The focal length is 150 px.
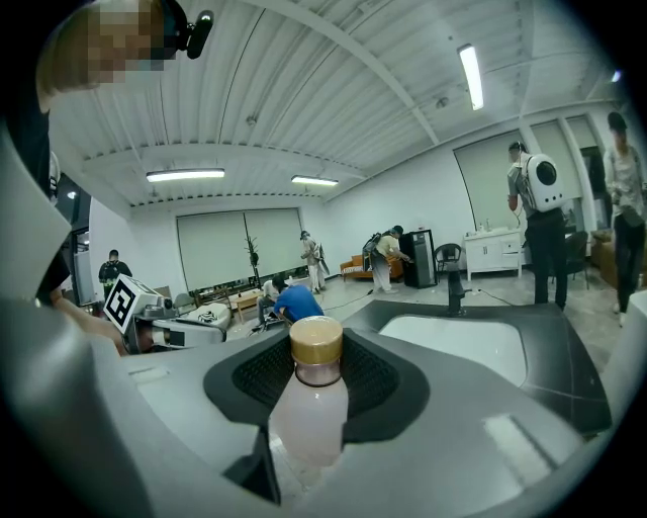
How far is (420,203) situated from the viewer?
2959 millimetres

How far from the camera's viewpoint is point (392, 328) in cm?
49.1

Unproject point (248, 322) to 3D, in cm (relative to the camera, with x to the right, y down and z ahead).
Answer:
(-140.0, 125.4, 257.8)

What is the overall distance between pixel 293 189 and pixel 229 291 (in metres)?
3.29

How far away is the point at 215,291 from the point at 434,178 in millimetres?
5382

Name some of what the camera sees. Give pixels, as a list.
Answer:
- gold cap (316, 342)
- pale pink bottle (302, 410)

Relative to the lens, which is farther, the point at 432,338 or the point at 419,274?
the point at 419,274

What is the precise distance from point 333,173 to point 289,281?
3042 millimetres

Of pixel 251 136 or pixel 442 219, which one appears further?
pixel 442 219

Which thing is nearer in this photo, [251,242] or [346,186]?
[251,242]

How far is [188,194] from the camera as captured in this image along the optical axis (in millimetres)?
2638

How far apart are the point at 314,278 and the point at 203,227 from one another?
3074mm

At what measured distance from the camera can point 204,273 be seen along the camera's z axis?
318.1 cm

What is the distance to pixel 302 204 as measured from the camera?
15.716 feet

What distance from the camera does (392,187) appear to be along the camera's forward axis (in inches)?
132.84

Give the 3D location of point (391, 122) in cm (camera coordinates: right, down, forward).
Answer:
(112.0, -215.3, 188.8)

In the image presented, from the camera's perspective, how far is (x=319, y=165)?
9.091ft

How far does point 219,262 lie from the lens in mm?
3422
